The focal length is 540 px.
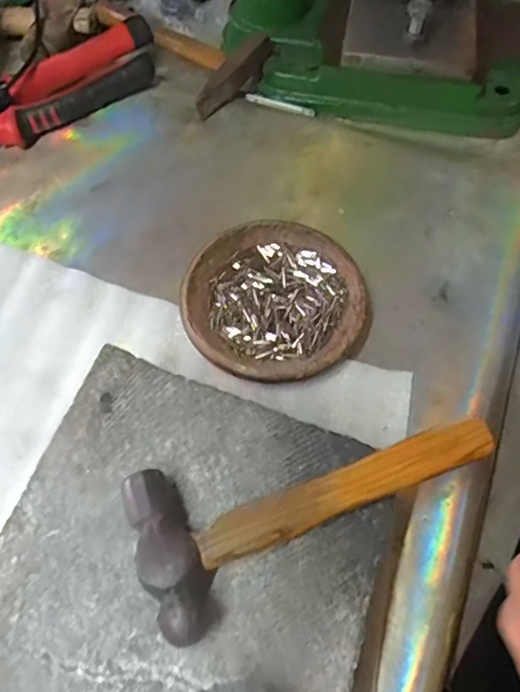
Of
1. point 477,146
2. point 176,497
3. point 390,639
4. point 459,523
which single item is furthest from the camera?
point 477,146

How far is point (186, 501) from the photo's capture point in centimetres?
22.8

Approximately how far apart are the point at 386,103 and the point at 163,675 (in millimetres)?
429

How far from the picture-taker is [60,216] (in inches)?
15.12

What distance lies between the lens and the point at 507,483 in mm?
340

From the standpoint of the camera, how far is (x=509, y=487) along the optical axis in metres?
0.340

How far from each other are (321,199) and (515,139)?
18.6cm

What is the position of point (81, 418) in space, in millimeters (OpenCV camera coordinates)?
(-82, 33, 247)

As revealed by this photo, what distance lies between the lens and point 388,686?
0.246 m

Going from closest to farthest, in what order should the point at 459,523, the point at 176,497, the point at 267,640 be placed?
the point at 267,640
the point at 176,497
the point at 459,523

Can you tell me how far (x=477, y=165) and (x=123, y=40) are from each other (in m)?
0.304

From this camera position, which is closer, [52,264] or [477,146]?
[52,264]

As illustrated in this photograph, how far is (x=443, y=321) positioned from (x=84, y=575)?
24.5cm

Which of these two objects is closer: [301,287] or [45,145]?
[301,287]

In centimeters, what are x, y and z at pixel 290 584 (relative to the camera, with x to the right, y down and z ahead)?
(1.2, 9.5, 21.4)

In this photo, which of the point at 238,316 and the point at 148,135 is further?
the point at 148,135

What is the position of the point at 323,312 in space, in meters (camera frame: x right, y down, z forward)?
(0.039, -0.021, 0.330)

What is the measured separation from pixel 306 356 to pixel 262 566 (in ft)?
0.420

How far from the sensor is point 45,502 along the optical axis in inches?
8.97

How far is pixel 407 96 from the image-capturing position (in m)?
0.432

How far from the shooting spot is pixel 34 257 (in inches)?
14.18

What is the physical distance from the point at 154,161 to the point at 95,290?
12.4cm

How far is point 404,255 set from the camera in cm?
36.2
